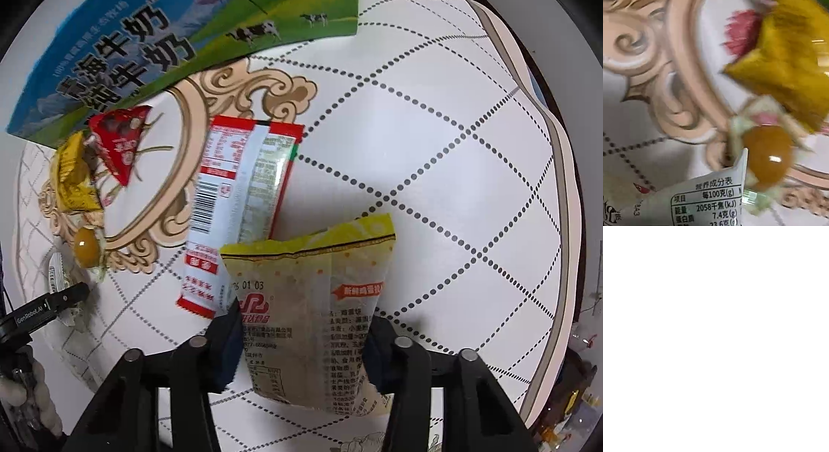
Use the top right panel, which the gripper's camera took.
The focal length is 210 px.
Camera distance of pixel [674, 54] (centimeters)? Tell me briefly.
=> The camera sees pixel [674, 54] at a depth of 10.3 cm.
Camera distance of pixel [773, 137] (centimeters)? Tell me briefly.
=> The camera sees pixel [773, 137] at a depth of 11.9 cm.
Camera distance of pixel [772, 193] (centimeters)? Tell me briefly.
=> The camera sees pixel [772, 193] at a depth of 12.4 cm.
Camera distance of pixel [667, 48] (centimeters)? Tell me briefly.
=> The camera sees pixel [667, 48] at a depth of 10.2 cm.
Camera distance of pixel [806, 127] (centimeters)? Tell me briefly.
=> The camera sees pixel [806, 127] at a depth of 13.2 cm.
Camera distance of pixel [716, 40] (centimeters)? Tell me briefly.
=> The camera sees pixel [716, 40] at a depth of 11.3 cm.
